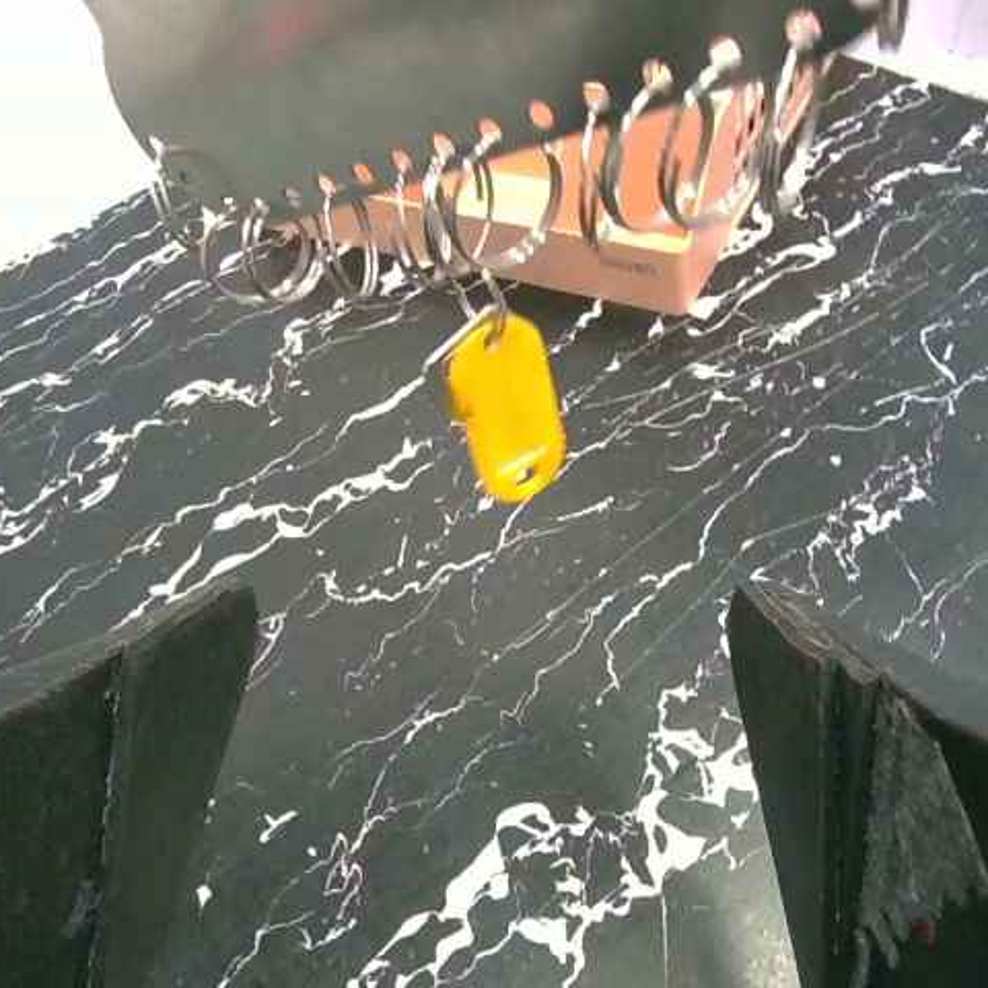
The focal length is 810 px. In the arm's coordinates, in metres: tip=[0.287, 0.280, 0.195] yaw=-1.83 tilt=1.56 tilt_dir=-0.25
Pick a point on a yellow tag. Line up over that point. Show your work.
Yellow tag: at (499, 371)
Where the gripper would land: (595, 857)
Offset right in the picture ≈ 0.003 m
Offset up in the picture ≈ 0.047 m
Picture right, in the arm's axes = (cos(yaw), sin(yaw)) = (cos(-1.83), sin(-1.83)) = (-0.256, -0.967)
Picture up, in the arm's axes = (-sin(yaw), cos(yaw)) = (0.967, -0.256)
Move = offset right * picture right + offset up * picture up = 0.003 * (-0.256, -0.967) + 0.047 * (0.967, -0.256) = (0.045, -0.015) m
New position = tip + move = (0.287, 0.280) + (0.045, -0.015) = (0.332, 0.265) m
Distance to move = sqrt(0.045^2 + (-0.015)^2) = 0.047 m
Lined up already (within 0.02 m)? 0.047 >= 0.02, so no
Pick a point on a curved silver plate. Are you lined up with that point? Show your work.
Curved silver plate: at (289, 91)
Where the gripper would land: (595, 857)
Offset right in the picture ≈ -0.021 m
Offset up in the picture ≈ 0.057 m
Picture right, in the arm's axes = (cos(yaw), sin(yaw)) = (cos(-1.83), sin(-1.83)) = (-0.256, -0.967)
Picture up, in the arm's axes = (-sin(yaw), cos(yaw)) = (0.967, -0.256)
Move = offset right * picture right + offset up * picture up = -0.021 * (-0.256, -0.967) + 0.057 * (0.967, -0.256) = (0.060, 0.006) m
New position = tip + move = (0.287, 0.280) + (0.060, 0.006) = (0.347, 0.286) m
Distance to move = sqrt(0.060^2 + 0.006^2) = 0.060 m
Lined up (within 0.02 m)? 0.060 >= 0.02, so no
